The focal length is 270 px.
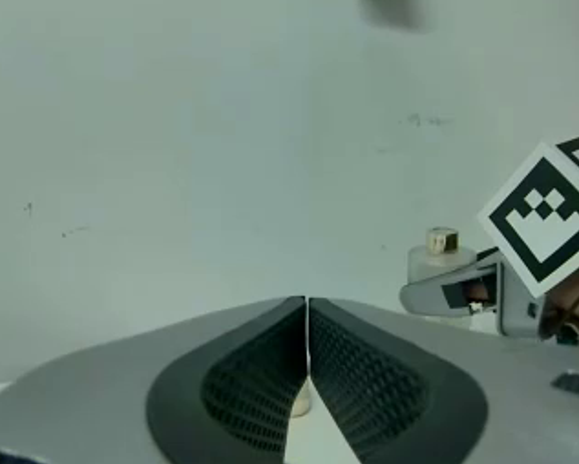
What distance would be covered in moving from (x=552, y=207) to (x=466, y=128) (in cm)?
32.1

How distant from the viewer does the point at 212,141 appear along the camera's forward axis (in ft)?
1.051

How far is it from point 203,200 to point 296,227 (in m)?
0.122

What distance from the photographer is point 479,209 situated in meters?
0.397

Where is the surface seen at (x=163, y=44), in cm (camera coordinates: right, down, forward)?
(-16.8, -22.9, 28.3)

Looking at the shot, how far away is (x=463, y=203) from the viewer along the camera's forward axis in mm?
390

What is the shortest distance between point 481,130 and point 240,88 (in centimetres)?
38.4

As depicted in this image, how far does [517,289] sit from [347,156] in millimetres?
256

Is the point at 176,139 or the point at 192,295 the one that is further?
the point at 192,295

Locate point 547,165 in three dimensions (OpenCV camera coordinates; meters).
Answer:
(0.143, -0.029, 0.115)

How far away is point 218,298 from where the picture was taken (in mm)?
366

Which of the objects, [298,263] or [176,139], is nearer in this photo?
[176,139]

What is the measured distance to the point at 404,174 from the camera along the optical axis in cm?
36.4

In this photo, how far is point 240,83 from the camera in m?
0.307

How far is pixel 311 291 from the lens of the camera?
384 millimetres

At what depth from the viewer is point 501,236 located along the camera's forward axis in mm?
142

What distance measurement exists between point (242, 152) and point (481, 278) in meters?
0.283

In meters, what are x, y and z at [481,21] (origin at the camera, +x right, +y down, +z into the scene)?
(0.341, -0.354, 0.324)

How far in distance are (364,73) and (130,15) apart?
0.333m

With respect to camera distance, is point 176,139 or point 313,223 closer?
point 176,139

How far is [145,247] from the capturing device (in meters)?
0.337
